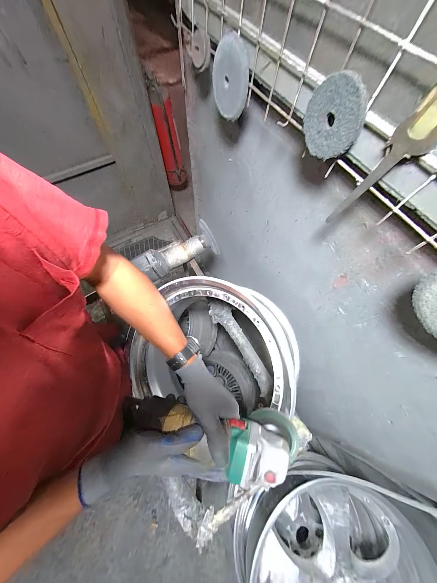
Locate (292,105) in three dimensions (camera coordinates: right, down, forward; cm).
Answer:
(12.0, -29.9, 32.3)

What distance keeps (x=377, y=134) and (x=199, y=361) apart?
418mm

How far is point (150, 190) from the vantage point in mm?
1413

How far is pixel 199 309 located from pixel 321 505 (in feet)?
2.64

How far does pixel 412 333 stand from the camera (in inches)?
14.68

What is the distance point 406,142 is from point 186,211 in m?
1.56

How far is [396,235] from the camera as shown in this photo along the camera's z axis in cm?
32.1

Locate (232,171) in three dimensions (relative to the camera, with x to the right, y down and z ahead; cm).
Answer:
(4.4, -37.1, 61.9)

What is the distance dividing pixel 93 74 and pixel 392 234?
124.5 cm

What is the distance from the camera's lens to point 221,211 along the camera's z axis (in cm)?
78.7

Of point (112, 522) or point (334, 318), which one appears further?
point (112, 522)

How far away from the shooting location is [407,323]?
0.37m

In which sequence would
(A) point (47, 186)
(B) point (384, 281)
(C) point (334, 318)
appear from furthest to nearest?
(C) point (334, 318) → (B) point (384, 281) → (A) point (47, 186)

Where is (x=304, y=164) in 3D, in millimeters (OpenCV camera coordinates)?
(171, -253, 400)

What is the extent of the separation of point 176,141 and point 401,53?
1.32 meters

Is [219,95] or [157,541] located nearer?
[219,95]

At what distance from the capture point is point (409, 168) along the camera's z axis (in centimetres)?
23.9

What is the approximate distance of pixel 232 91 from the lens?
1.310ft

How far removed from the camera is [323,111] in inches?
10.67

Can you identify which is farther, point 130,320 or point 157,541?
point 157,541

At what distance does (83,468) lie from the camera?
0.921 feet

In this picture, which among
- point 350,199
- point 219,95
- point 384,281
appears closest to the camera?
point 350,199

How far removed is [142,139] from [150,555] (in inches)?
82.91
